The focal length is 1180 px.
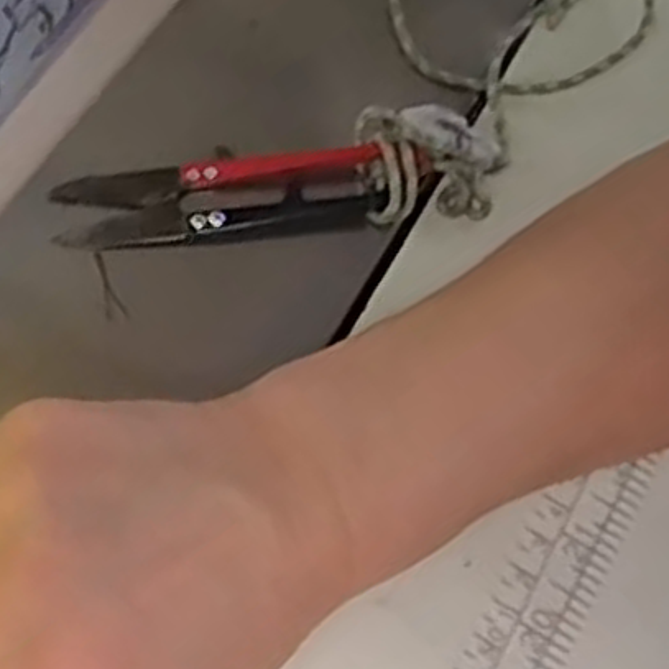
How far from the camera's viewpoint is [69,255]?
0.327m

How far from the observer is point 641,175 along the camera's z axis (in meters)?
0.307

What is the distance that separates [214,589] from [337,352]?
68mm

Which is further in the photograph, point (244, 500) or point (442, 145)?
point (442, 145)

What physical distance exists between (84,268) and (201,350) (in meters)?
0.040

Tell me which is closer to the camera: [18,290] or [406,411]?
[406,411]

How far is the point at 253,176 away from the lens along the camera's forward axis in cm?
33.7

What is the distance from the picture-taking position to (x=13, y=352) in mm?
322

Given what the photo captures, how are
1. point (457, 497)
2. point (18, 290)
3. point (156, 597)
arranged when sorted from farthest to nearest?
point (18, 290), point (457, 497), point (156, 597)

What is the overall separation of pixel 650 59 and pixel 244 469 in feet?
0.583

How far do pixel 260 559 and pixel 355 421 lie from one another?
4.0 cm

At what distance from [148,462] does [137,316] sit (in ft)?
0.215

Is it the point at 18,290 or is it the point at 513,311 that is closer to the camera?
the point at 513,311

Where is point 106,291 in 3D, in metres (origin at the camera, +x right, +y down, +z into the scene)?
(-0.064, -0.012, 0.325)

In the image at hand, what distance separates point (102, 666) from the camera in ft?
0.799

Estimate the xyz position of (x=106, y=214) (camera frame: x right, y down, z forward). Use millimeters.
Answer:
(-65, -34, 328)

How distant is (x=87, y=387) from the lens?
0.325m

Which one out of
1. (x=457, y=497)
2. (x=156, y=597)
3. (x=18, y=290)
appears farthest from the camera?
(x=18, y=290)

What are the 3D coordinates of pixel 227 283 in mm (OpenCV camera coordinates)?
(-30, -14, 331)

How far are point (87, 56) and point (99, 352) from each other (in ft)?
0.553

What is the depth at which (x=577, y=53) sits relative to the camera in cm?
37.0

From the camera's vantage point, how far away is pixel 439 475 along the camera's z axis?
0.940 ft

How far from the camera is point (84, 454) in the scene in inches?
10.45
